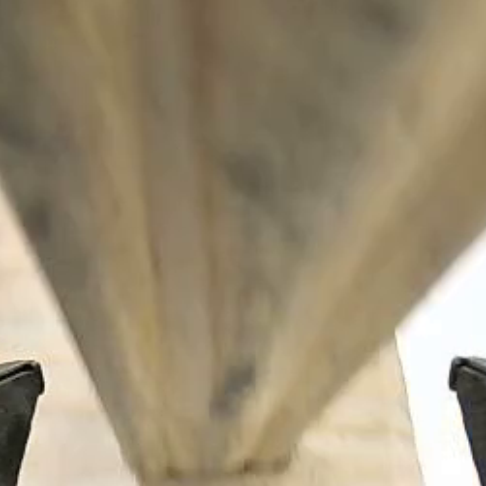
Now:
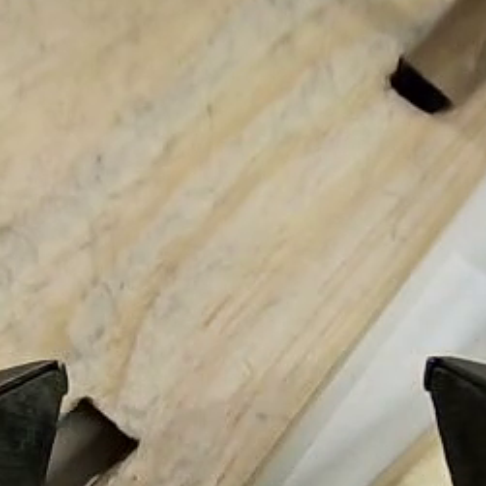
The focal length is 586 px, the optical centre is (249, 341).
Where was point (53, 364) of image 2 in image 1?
on the gripper
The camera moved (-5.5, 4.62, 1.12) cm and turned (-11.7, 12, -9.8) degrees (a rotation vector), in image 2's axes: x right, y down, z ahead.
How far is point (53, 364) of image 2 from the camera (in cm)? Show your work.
In image 1: it moves with the camera, so can't triangulate
Depth ≈ 9.3 cm
